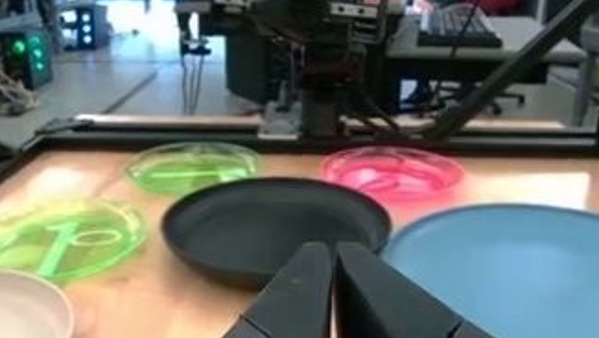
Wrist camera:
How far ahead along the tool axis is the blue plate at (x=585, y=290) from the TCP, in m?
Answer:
0.291 m in the pointing direction.
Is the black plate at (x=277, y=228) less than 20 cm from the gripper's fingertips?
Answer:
No.
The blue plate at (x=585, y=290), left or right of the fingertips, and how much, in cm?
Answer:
About 21.8 cm right.
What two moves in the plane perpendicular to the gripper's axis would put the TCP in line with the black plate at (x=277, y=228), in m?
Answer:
You'd move 0.012 m left and 0.178 m down.
